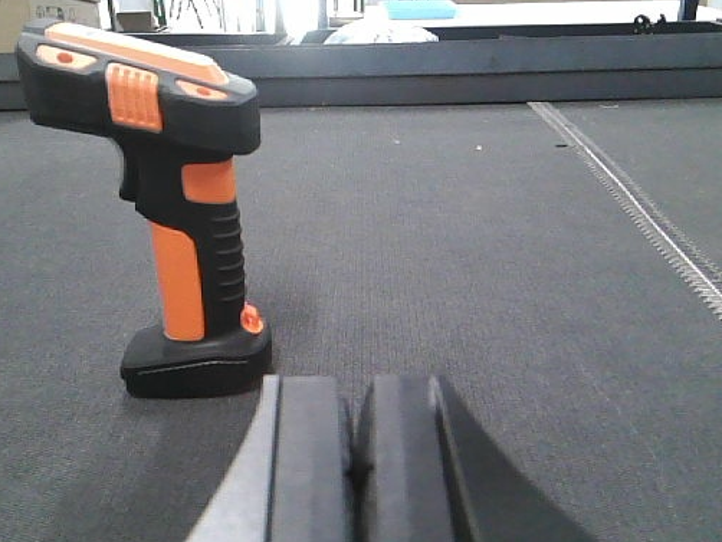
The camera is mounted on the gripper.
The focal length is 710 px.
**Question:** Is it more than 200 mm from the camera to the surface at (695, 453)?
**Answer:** yes

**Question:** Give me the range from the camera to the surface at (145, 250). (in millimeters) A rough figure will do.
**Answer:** 551

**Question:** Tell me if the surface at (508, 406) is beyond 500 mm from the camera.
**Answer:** no

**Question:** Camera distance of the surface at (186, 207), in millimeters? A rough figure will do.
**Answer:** 339

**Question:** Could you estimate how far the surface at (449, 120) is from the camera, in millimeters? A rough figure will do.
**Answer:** 889

